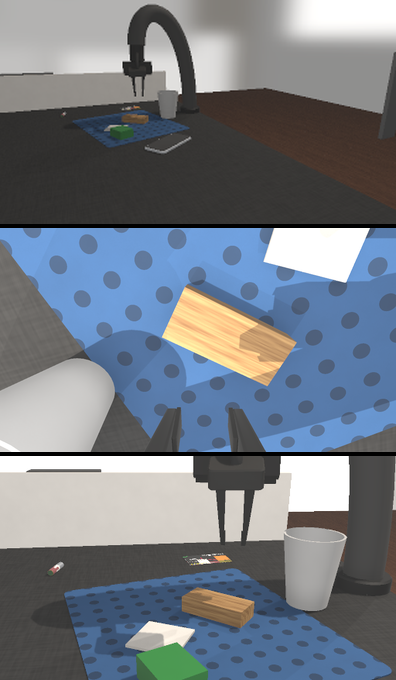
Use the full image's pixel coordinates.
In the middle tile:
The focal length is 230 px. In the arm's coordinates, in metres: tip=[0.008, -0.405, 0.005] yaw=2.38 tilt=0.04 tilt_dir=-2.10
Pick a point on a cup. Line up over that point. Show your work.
Cup: at (56, 408)
Going straight down, the gripper lands at: (205, 353)
Offset right in the picture ≈ -0.087 m
Offset up in the picture ≈ -0.016 m
Picture right, in the arm's axes = (cos(yaw), sin(yaw)) = (cos(2.38), sin(2.38)) = (-0.724, 0.690)
Picture up, in the arm's axes = (-sin(yaw), cos(yaw)) = (-0.690, -0.724)
Move = offset right × picture right + offset up × picture up = -0.087 × (-0.724, 0.690) + (-0.016) × (-0.690, -0.724) = (0.074, -0.048) m
Target = tip + move = (0.008, -0.405) + (0.074, -0.048) = (0.082, -0.453) m
Length of the move = √(0.074² + (-0.048)²) = 0.088 m
Already lined up (within 0.02 m)? 0.088 ≥ 0.02, so no
